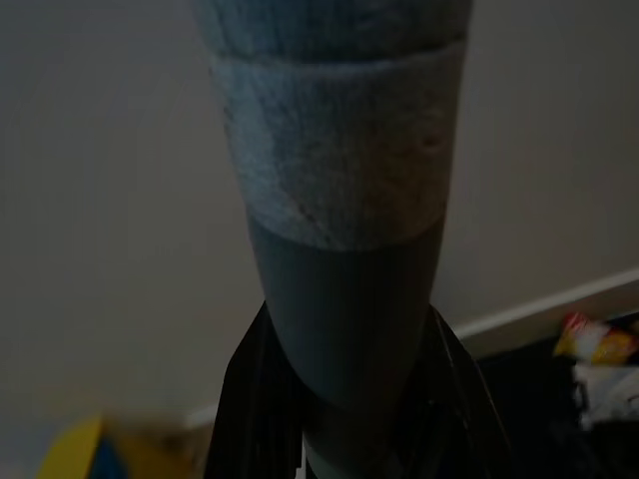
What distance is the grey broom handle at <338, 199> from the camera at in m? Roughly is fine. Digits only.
0.05

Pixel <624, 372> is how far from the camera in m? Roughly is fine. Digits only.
0.60

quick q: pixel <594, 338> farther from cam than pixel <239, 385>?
Yep

